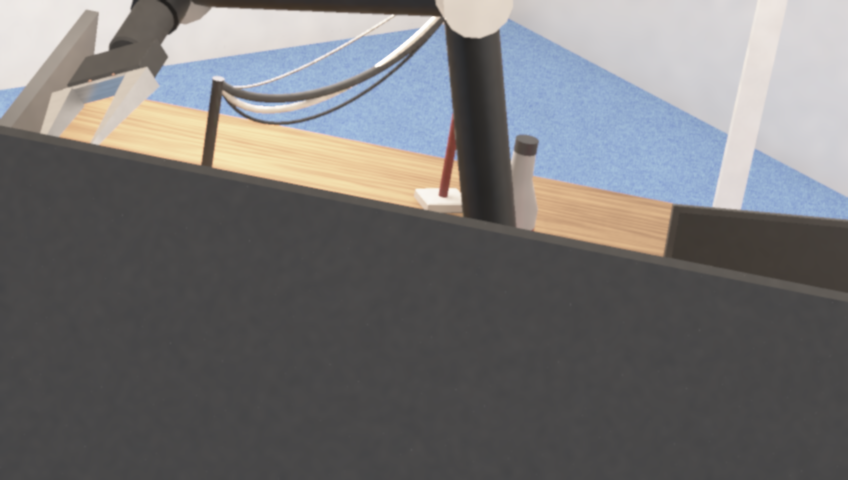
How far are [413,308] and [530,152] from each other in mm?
876

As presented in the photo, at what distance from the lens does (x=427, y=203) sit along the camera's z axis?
3743 mm

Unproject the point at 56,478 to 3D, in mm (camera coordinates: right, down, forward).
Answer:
(-366, 237, 2697)

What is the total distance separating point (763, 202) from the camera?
567.1 centimetres

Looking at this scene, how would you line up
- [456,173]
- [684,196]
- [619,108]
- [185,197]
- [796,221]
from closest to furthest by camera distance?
[185,197] < [796,221] < [456,173] < [684,196] < [619,108]

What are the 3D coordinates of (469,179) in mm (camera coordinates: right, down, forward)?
(51, -68, 3038)

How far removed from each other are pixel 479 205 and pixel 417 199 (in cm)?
73.1

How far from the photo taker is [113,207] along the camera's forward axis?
2.572 meters

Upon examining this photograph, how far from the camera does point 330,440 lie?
2.640m

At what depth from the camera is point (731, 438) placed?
8.474 ft

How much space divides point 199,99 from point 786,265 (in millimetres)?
2496

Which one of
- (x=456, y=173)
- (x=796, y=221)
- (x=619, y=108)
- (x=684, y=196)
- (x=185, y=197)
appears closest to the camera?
(x=185, y=197)

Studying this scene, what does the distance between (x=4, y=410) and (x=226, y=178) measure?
1.135 feet

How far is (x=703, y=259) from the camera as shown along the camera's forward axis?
133.26 inches

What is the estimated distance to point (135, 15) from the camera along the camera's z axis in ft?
10.084

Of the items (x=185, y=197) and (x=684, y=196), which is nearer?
(x=185, y=197)

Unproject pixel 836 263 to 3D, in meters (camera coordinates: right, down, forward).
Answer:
(0.520, 0.030, 3.414)

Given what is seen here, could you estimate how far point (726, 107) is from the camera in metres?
5.993

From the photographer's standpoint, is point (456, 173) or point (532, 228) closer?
point (532, 228)

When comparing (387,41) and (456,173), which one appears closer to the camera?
(456,173)

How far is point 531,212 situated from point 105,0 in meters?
2.401

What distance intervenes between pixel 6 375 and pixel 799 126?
135.05 inches

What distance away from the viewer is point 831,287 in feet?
11.232
